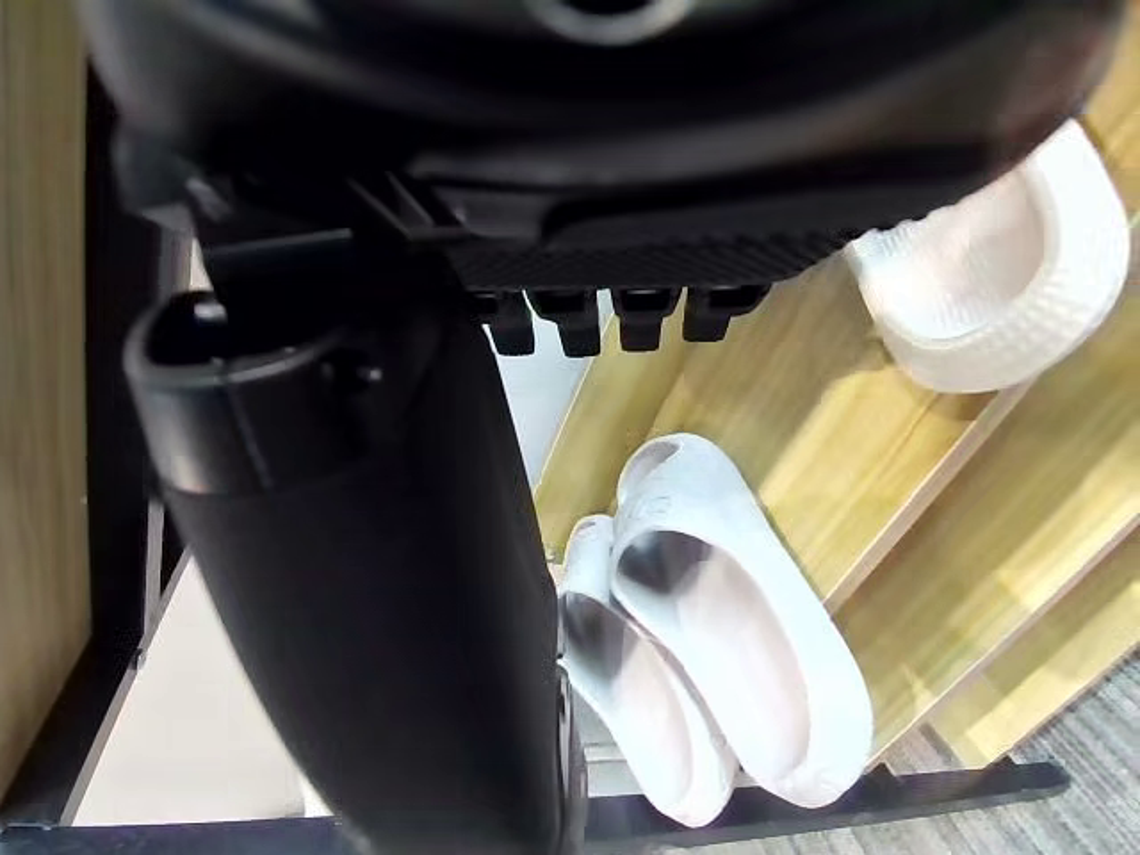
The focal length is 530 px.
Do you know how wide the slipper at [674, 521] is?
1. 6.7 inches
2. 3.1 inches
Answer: 2. 3.1 inches
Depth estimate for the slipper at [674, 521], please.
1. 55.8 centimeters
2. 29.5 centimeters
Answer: 2. 29.5 centimeters
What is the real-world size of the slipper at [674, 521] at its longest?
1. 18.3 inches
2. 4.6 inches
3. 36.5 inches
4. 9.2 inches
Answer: 4. 9.2 inches
